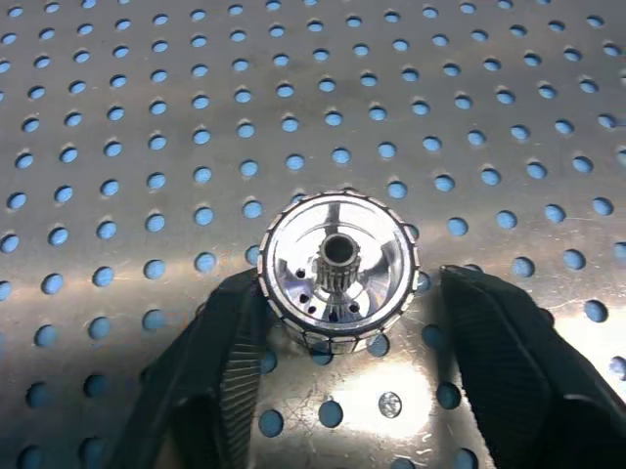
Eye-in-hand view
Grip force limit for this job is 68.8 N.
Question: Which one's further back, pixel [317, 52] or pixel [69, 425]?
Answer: pixel [317, 52]

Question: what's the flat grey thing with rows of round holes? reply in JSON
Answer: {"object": "perforated metal sheet"}

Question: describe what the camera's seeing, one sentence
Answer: A shiny round metal part with a splined hollow post sits between two black gripper fingers over a perforated metal surface.

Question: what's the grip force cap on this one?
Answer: The grip force limit is 68.8 N.

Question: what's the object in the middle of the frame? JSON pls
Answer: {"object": "shiny round metal part with a splined hollow post"}

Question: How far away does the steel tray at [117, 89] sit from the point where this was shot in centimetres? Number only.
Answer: 14.6

